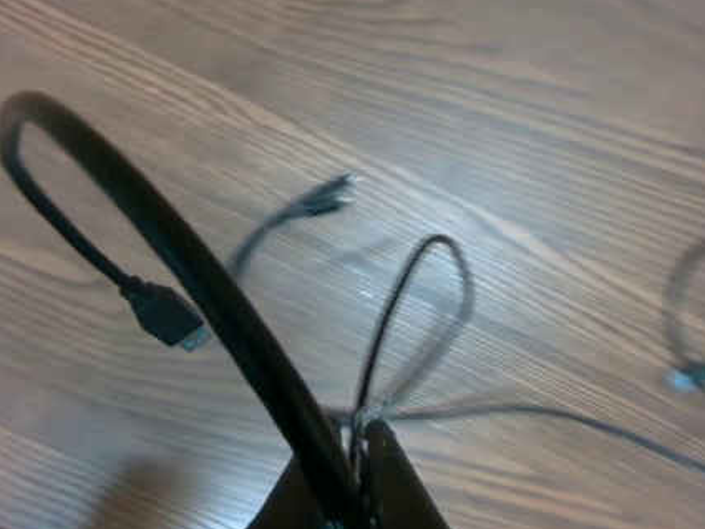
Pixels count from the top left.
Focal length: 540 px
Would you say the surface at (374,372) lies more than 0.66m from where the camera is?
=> no
